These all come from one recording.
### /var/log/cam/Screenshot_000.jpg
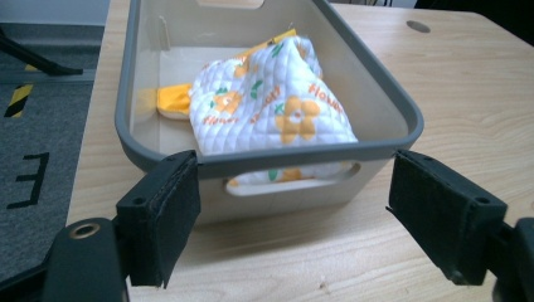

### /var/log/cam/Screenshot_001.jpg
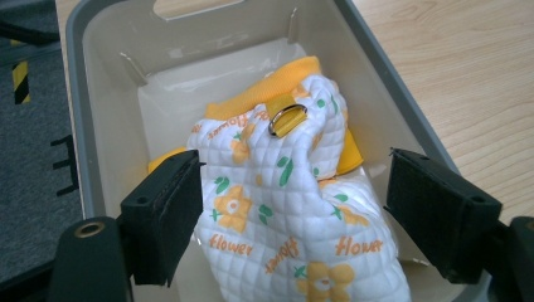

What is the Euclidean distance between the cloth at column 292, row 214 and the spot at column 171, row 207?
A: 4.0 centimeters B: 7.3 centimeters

B: 7.3 centimeters

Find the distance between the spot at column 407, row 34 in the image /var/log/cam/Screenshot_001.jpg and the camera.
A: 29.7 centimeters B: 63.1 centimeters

A: 29.7 centimeters

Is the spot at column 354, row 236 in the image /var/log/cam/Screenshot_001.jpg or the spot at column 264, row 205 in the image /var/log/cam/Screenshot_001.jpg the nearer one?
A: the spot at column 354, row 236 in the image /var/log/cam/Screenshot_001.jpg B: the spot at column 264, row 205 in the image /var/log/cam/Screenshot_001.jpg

A: the spot at column 354, row 236 in the image /var/log/cam/Screenshot_001.jpg

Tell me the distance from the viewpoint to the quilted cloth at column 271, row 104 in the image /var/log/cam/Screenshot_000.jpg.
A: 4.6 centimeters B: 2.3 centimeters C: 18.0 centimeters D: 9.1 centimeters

C: 18.0 centimeters

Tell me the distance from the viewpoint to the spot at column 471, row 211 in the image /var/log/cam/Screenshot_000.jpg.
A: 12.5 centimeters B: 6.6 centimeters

B: 6.6 centimeters

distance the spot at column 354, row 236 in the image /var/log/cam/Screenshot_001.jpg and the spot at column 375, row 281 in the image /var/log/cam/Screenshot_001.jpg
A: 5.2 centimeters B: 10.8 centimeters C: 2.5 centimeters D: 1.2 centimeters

C: 2.5 centimeters

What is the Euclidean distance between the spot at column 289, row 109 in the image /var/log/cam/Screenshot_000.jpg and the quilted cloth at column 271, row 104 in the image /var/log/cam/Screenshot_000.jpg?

1.3 centimeters.

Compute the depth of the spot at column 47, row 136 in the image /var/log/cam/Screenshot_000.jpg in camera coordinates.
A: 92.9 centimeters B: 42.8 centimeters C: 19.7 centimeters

A: 92.9 centimeters

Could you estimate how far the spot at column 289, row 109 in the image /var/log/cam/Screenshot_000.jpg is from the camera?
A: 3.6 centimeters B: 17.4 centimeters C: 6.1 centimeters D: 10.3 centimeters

B: 17.4 centimeters

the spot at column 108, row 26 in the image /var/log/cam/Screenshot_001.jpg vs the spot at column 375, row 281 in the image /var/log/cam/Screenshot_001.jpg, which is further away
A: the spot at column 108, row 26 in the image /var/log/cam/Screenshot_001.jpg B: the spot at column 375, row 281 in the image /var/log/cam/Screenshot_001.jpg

A: the spot at column 108, row 26 in the image /var/log/cam/Screenshot_001.jpg

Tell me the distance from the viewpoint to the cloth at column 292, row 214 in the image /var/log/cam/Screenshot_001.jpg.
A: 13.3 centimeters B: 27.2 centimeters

A: 13.3 centimeters

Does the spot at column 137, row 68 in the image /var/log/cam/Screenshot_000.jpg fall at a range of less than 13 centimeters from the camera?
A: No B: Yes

A: No

